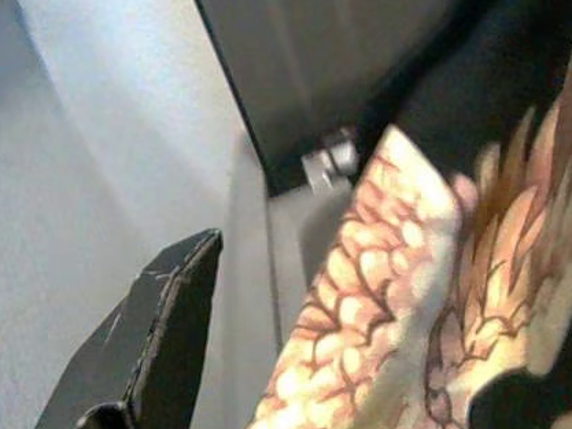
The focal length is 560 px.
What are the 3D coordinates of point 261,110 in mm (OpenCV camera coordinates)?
(-15, -62, 331)

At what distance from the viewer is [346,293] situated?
0.134 meters

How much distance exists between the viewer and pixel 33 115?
440 millimetres

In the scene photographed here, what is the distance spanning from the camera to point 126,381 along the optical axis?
2.88 inches

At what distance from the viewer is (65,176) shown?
459 mm

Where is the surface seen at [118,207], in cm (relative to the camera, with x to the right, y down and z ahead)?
(-15.6, -0.7, 53.0)

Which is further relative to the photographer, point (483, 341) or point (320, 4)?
point (320, 4)

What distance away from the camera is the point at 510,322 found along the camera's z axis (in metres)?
0.110

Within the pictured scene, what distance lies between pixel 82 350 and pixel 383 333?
70mm

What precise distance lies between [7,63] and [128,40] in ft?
0.320

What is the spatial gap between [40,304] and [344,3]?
0.895 ft

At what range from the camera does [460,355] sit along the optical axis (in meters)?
0.123

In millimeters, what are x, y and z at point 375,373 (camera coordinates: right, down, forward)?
(20, 36, 127)

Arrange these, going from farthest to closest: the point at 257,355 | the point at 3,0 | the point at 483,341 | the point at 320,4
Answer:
the point at 3,0 → the point at 320,4 → the point at 257,355 → the point at 483,341

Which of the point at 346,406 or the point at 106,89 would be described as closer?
the point at 346,406

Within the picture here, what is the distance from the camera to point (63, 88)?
492mm

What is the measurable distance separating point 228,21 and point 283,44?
3.3 centimetres

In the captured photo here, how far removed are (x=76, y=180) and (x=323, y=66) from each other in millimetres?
256

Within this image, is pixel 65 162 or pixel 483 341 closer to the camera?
pixel 483 341

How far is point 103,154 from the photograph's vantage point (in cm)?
52.2

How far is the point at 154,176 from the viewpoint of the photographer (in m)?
0.545

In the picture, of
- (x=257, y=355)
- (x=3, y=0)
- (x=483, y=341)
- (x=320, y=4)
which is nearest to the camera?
(x=483, y=341)
